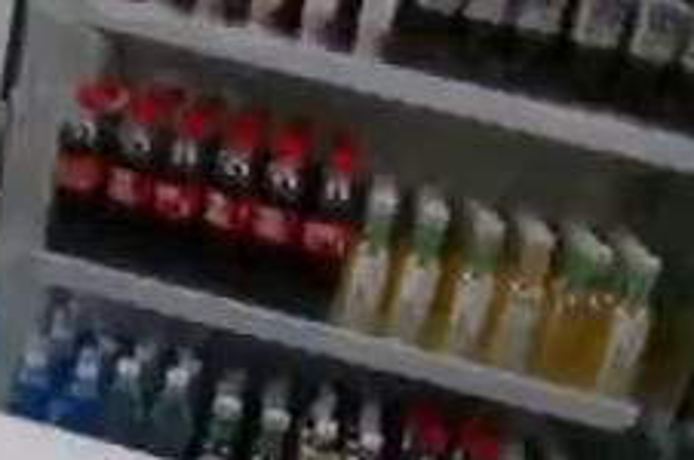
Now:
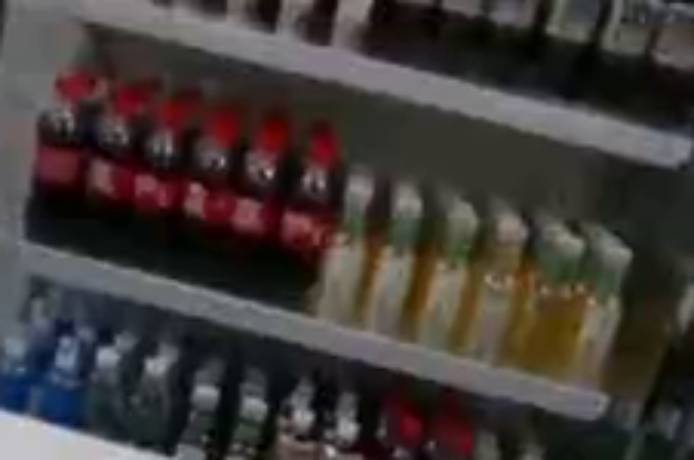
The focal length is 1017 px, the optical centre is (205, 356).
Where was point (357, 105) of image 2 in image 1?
[380, 113]
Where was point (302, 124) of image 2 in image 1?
[324, 132]
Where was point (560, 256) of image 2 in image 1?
[587, 264]
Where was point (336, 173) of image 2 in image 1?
[359, 181]
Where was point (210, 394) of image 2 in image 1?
[231, 404]
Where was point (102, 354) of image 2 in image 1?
[123, 364]
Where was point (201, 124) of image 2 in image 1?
[223, 132]
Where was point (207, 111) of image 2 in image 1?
[229, 120]
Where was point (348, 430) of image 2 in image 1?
[372, 441]
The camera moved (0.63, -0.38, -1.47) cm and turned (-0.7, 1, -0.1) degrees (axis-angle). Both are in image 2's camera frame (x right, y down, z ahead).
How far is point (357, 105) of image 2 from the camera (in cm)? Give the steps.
In image 1: (380, 113)
Lens distortion: small
With the camera's turn undone = (380, 113) rotated by (0.7, -1, 0.1) degrees = (363, 101)
Disparity in x = 363 - 357 = 6 px, too small to triangulate
Depth by eye ≈ 166.2 cm
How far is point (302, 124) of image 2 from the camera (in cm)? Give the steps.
In image 1: (324, 132)
Lens distortion: small
With the camera's turn undone = (324, 132) rotated by (0.7, -1, 0.1) degrees = (307, 120)
Disparity in x = 307 - 302 = 5 px, too small to triangulate
Depth by eye ≈ 163.4 cm
